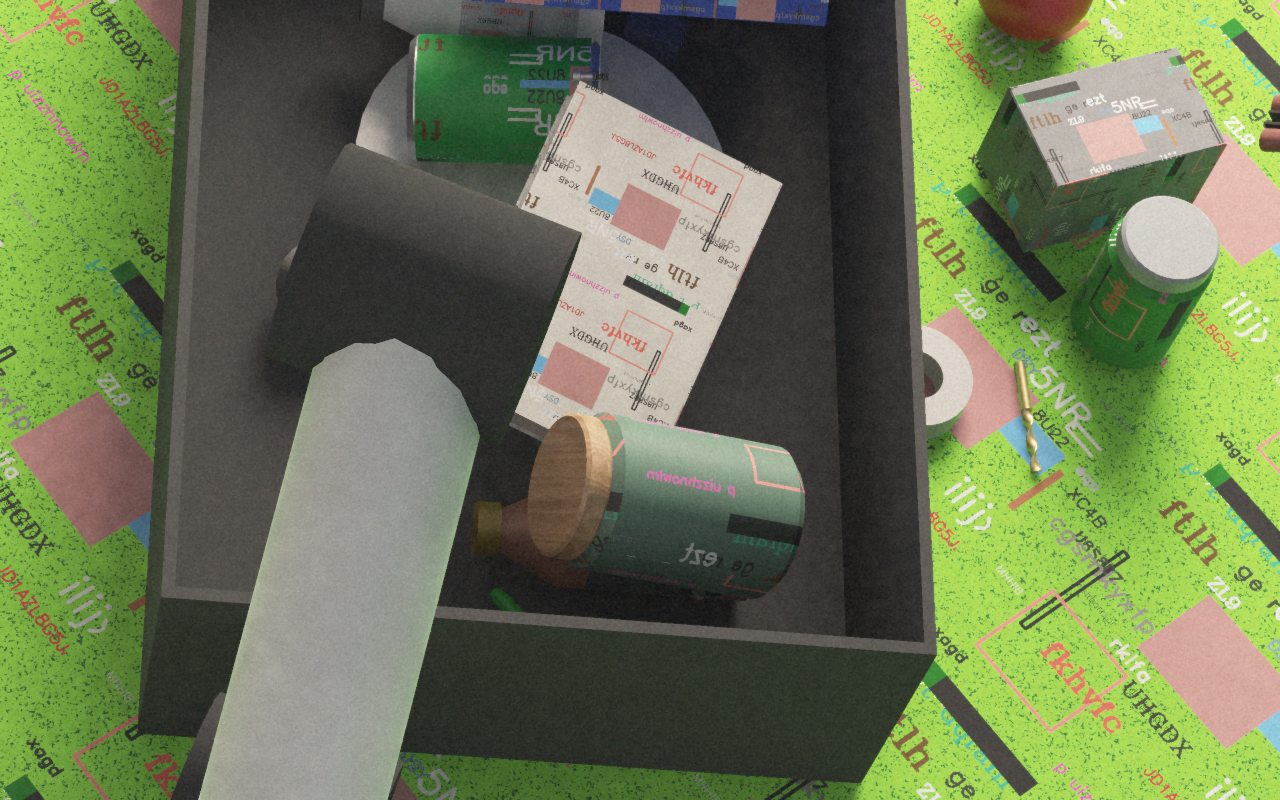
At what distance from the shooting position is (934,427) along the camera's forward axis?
2249 millimetres

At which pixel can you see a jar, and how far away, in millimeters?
(1145, 282), 2227 millimeters

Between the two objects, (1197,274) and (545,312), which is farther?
(1197,274)

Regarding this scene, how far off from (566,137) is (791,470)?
23.2 cm

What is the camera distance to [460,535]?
2.171 m

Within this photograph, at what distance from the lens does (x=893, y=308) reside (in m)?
2.136

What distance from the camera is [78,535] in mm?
2131

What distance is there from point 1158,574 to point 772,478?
0.302 metres

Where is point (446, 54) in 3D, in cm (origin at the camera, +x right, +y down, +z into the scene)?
(-11.1, -19.9, 222.3)

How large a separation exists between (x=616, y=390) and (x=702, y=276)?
8.3 centimetres

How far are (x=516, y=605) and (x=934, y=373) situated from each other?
30.2cm

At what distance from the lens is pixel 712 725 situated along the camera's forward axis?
2077mm

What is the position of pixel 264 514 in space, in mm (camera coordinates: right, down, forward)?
(-209, 64, 2155)

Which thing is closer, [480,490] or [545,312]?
[545,312]

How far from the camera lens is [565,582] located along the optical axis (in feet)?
7.013

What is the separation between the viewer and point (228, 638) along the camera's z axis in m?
1.978

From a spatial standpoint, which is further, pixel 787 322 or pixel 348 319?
pixel 787 322

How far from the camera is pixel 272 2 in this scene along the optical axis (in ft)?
7.612
